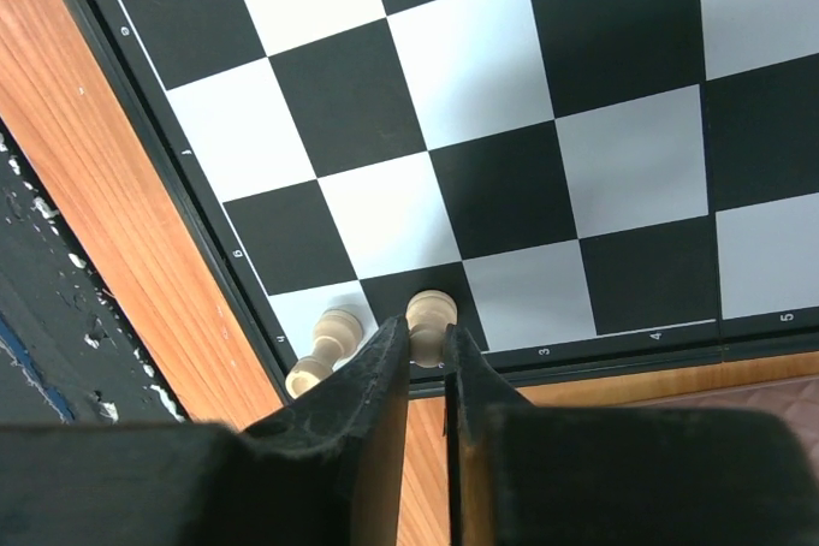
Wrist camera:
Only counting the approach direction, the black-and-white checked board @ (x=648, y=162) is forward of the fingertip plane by 2.8 centimetres.
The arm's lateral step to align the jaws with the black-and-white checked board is 6.0 centimetres right.
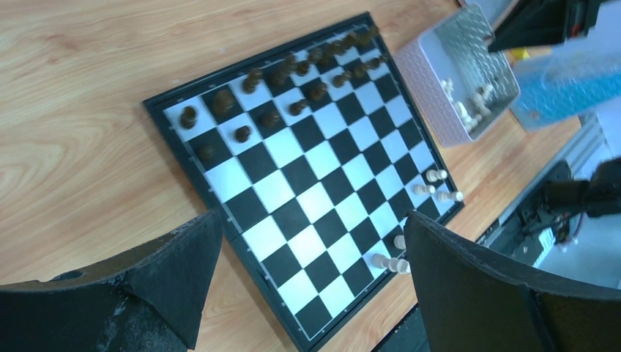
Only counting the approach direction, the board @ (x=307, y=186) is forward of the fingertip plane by 14.2 centimetres.
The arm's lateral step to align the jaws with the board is 0.9 centimetres left.
